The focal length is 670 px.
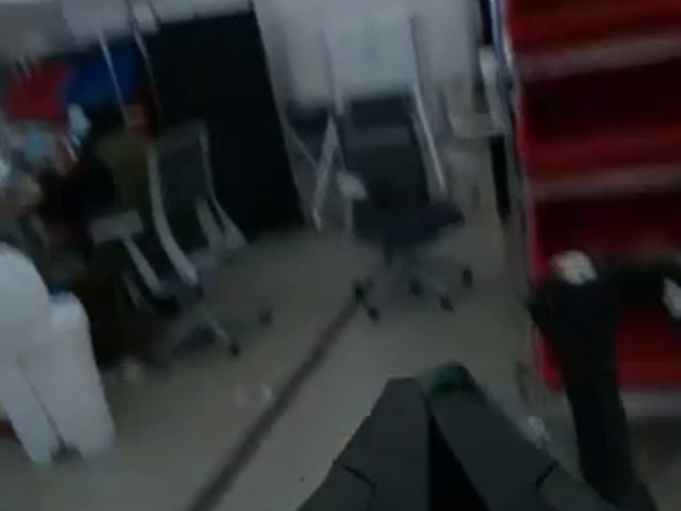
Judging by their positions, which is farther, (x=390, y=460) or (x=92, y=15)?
(x=92, y=15)

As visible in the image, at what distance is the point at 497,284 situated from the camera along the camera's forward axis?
333.0 cm

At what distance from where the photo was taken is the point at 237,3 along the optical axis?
143.07 inches

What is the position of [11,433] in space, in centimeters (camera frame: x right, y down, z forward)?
(-140.8, 76.6, 288.9)

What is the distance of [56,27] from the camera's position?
11.902ft

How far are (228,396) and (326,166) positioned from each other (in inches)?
64.67

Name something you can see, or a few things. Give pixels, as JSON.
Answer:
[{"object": "dark green garment", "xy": [448, 375]}]

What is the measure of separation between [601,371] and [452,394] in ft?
1.797

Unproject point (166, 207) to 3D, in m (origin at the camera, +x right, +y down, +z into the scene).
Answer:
(-0.765, -0.206, 3.029)

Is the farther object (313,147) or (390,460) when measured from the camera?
(313,147)

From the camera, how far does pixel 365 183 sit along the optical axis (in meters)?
3.303

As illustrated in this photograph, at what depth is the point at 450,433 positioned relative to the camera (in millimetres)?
85

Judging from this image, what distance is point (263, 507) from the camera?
2097 millimetres

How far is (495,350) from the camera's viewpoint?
8.958 feet

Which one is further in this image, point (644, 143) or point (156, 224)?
point (156, 224)

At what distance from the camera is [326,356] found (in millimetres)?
2956

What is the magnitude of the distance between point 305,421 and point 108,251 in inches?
49.01

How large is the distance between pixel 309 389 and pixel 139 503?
2.559 feet
